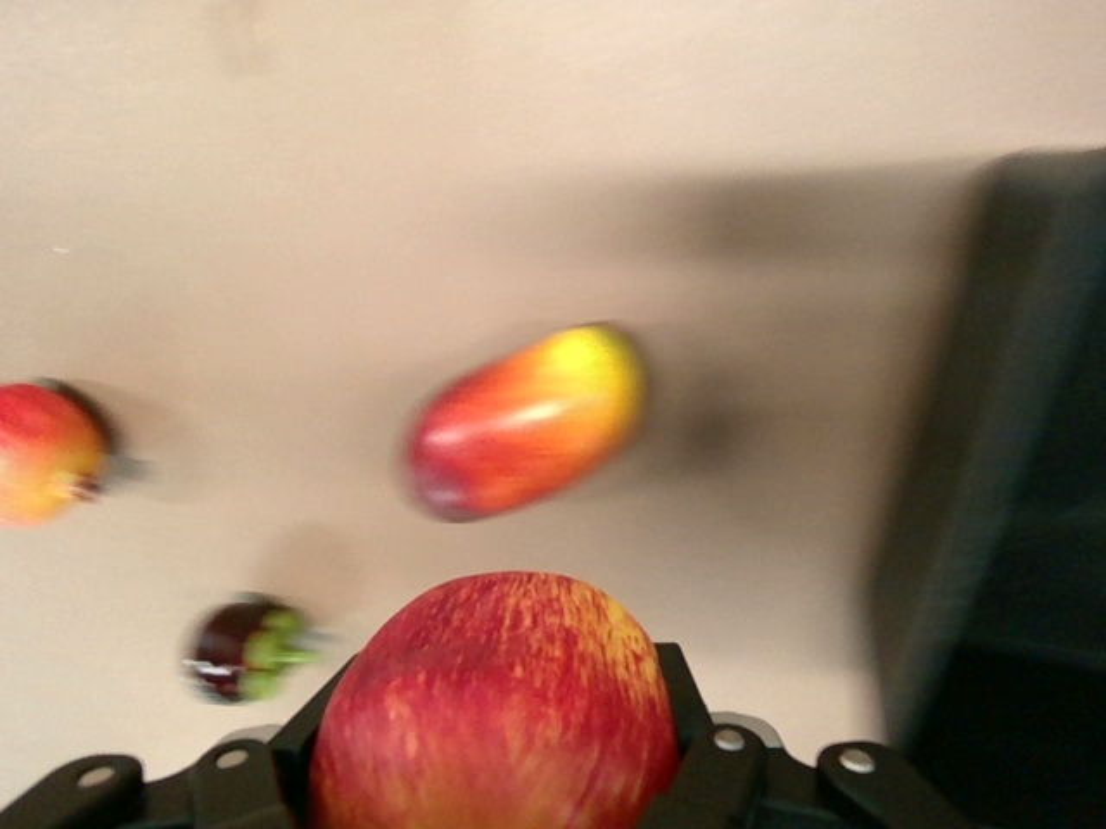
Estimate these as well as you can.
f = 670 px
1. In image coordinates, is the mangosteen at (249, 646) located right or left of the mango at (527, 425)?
left
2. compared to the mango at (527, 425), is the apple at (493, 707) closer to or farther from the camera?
closer
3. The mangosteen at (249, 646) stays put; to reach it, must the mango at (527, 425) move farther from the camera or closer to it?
farther
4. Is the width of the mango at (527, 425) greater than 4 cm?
yes
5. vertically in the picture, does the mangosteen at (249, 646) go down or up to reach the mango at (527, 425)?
up
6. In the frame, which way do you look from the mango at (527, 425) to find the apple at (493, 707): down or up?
down
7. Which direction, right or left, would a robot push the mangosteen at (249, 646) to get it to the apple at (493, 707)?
right
